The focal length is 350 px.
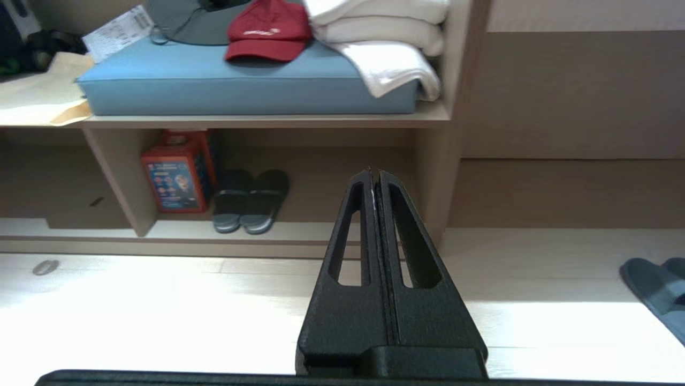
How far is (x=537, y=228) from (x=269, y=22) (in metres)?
0.957

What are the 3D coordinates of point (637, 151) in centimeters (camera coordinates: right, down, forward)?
(112.8, -16.7, 132.8)

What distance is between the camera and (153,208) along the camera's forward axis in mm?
1007

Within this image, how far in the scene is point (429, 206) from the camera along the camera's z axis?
902 millimetres

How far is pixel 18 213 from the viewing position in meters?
1.054

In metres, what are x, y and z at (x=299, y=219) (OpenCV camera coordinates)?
(-0.131, 0.069, 1.017)

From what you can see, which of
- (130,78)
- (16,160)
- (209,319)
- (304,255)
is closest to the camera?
(130,78)

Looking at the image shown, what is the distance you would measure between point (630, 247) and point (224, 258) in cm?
118.2

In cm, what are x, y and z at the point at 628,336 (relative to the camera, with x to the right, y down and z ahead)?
(65.5, 32.7, 79.6)

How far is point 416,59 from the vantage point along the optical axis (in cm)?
72.4

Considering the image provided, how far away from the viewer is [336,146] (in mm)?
1323

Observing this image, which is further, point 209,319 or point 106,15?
point 106,15

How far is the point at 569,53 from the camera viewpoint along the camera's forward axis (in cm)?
113.2

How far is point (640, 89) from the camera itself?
1.189m

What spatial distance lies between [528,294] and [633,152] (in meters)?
0.882

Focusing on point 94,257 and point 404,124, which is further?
point 94,257

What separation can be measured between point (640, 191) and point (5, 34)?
1981 millimetres

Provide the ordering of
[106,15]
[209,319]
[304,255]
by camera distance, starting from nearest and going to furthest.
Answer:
[209,319]
[304,255]
[106,15]

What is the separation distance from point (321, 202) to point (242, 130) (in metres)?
0.474

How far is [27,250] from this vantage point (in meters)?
1.007

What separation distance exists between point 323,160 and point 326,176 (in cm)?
9.8

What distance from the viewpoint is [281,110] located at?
0.745 metres

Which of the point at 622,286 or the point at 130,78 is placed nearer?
the point at 130,78
